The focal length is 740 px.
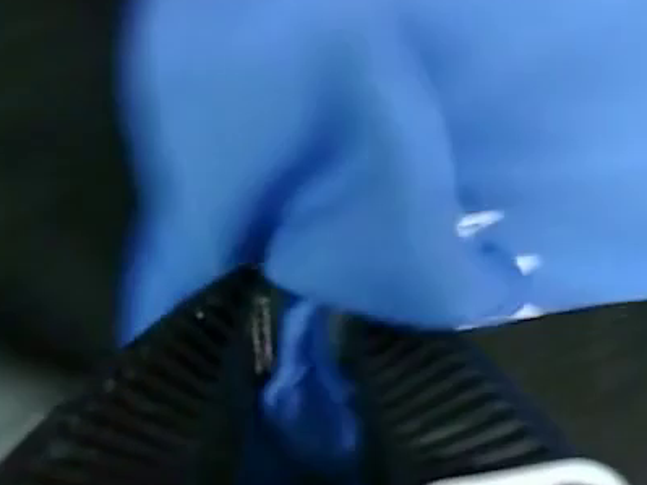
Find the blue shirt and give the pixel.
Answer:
(498, 88)

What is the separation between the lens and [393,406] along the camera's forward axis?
97 millimetres

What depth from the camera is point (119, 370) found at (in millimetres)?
102

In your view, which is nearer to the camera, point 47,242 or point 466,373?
point 466,373

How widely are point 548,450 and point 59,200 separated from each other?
3.75 inches

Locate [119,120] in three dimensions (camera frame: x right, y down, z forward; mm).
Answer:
(-35, -21, 127)

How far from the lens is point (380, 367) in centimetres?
10.4

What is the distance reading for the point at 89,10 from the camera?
4.67 inches

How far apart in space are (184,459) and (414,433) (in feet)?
0.089

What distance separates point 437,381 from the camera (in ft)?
0.327

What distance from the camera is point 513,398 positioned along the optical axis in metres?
0.096

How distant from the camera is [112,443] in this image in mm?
90

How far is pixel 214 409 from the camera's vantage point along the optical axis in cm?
9.9

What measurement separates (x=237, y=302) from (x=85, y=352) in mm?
51

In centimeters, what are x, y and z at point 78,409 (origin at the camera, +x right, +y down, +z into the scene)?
(-3.0, 2.0, 9.5)

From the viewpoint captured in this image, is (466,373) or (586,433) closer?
(466,373)
